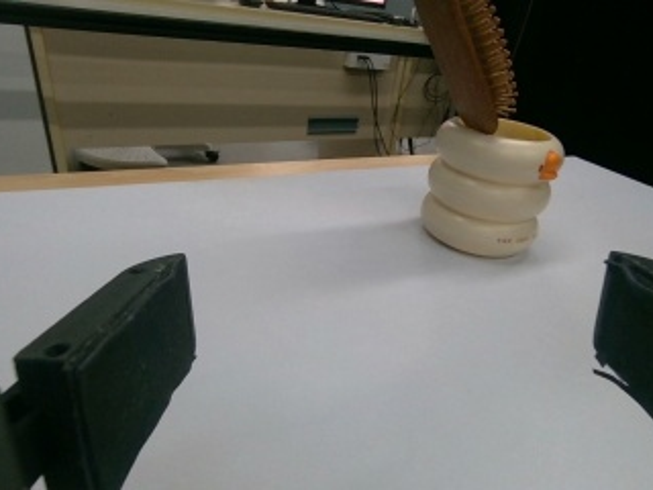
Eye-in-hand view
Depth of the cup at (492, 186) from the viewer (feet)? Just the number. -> 1.1
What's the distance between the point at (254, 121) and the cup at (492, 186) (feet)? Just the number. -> 4.3
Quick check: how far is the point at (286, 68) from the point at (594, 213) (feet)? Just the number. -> 4.0
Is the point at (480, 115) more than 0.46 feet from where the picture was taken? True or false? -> true
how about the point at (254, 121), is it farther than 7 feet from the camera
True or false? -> false
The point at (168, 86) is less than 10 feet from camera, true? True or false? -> true
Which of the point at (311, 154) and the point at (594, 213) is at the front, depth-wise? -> point at (594, 213)
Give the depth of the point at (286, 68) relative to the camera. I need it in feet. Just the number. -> 4.9
